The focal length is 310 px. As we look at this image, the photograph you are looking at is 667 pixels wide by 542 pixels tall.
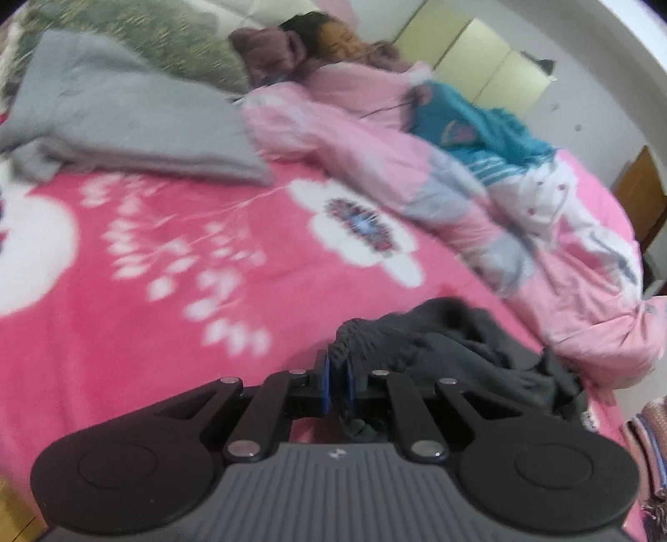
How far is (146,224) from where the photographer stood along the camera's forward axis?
0.192 m

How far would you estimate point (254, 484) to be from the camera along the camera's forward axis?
5.0 cm

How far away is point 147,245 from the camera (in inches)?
7.06

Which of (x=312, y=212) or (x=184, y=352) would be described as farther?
(x=312, y=212)

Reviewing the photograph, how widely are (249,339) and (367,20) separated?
73.66 inches

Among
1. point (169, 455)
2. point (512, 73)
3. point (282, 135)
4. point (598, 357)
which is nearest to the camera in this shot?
point (169, 455)

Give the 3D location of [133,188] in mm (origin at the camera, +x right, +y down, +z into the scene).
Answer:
(-165, -80, 207)

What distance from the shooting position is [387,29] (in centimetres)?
149.6

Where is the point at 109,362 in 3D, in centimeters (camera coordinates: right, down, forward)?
(-10.3, 3.5, 11.3)

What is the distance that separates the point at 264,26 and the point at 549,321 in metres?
1.017

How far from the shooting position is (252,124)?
15.72 inches

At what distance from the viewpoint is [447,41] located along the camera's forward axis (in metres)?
1.517

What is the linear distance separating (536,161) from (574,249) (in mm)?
263

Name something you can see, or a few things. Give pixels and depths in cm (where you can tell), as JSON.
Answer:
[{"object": "grey folded cloth", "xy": [125, 113], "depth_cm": 20.2}, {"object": "pink crumpled quilt", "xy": [521, 234], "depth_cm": 69.7}, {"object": "wooden chair", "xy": [642, 196]}, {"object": "teal garment", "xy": [471, 125], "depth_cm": 65.4}, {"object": "headboard", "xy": [267, 10]}, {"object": "pink flowered bedspread", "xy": [146, 259], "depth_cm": 17.1}]

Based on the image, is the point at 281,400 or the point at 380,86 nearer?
the point at 281,400

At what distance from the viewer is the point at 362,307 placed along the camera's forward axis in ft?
0.923

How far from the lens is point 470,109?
64.2 cm

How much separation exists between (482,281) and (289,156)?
0.466 meters
